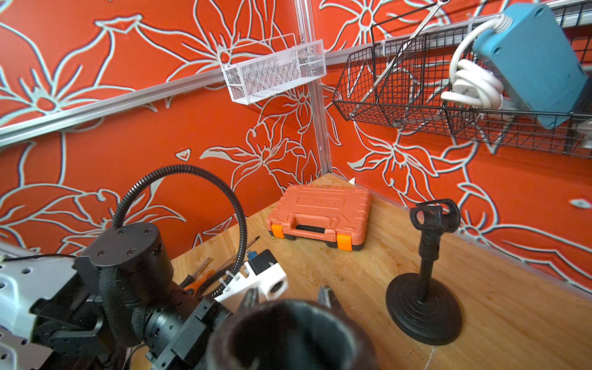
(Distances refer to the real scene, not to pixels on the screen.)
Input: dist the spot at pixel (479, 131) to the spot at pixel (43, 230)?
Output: 998mm.
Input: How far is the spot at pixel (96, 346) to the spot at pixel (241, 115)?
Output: 576mm.
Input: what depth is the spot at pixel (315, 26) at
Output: 649mm.
